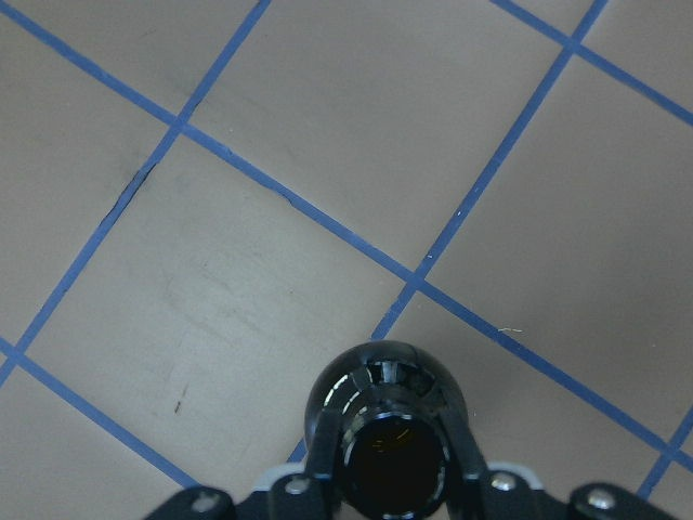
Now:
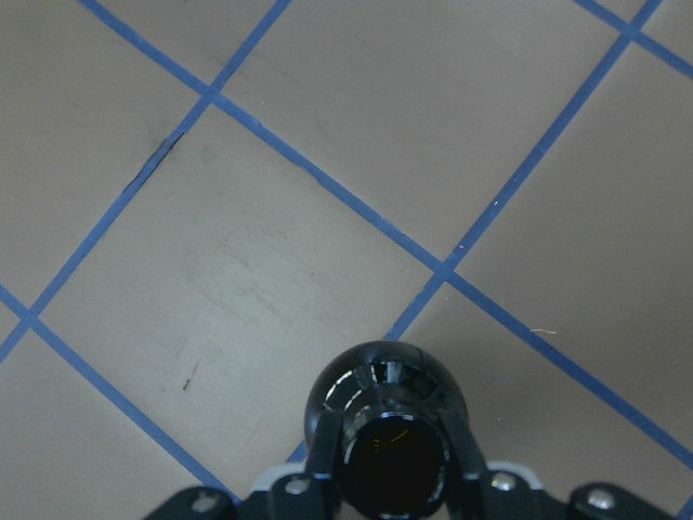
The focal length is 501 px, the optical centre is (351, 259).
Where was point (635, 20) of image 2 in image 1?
[575, 33]
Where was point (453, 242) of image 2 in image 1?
[421, 252]
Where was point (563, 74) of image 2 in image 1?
[513, 88]
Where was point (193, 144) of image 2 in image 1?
[165, 174]
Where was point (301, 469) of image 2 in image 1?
on the gripper
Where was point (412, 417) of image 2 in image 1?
moved
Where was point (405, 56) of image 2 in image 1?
[365, 78]
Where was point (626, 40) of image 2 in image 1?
[568, 53]
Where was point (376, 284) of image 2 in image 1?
[352, 297]
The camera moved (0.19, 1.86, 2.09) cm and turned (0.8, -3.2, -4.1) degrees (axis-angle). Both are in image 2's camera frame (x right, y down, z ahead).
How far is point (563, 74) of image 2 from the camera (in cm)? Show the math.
Same point in image 1: (513, 88)
Lens distortion: small
Corrected for the turn = (513, 88) rotated by (-0.8, 3.2, 4.1) degrees = (556, 106)
Shift in y = 106 − 74 = 32 px
Pixels from centre = 106 − 259 = -153 px
Depth = (focal length × move down − pixels from centre × move ahead) ÷ shift = (501 × 1.86 − (-153) × 2.09) ÷ 32 = (931.86 − (-319.77)) ÷ 32 = 1251.63 ÷ 32 = 39.1 cm
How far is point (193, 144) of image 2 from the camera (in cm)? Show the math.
Same point in image 1: (165, 174)
Lens distortion: small
Corrected for the turn = (165, 174) rotated by (-0.8, 3.2, 4.1) degrees = (203, 171)
Shift in y = 171 − 144 = 27 px
Pixels from centre = 171 − 259 = -88 px
Depth = (focal length × move down − pixels from centre × move ahead) ÷ shift = (501 × 1.86 − (-88) × 2.09) ÷ 27 = (931.86 − (-183.92)) ÷ 27 = 1115.78 ÷ 27 = 41.3 cm
